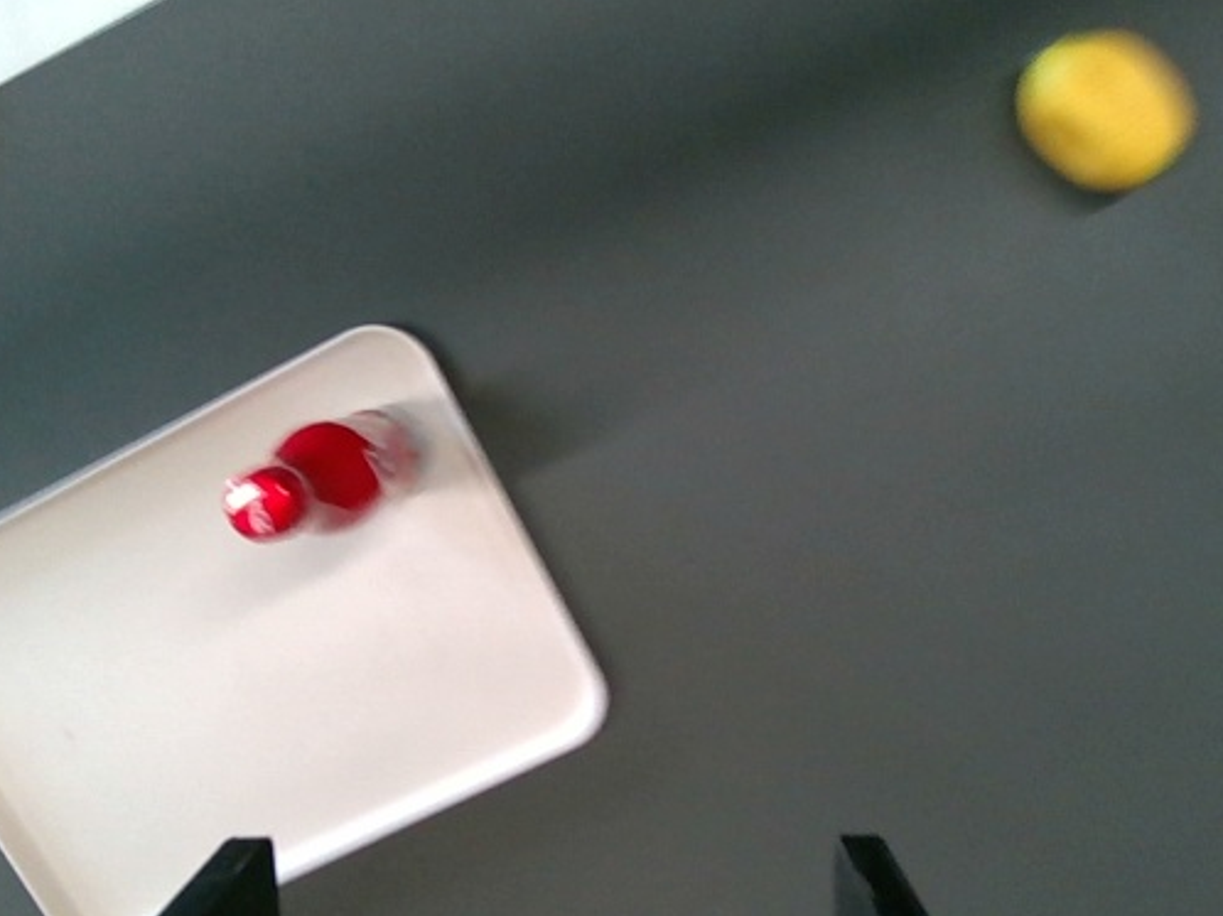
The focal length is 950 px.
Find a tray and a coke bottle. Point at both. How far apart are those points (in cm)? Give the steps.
Tray: at (178, 679), depth ≈ 54.6 cm
Coke bottle: at (310, 480), depth ≈ 39.4 cm
Gap across the image ≈ 16.5 cm
Depth gap = 54.6 − 39.4 = 15.2 cm
Distance = √(gap across the image² + depth gap²) = √(16.5² + 15.2²) = 22.4 cm
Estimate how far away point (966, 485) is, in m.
0.531
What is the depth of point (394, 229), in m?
0.512
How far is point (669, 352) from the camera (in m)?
0.520
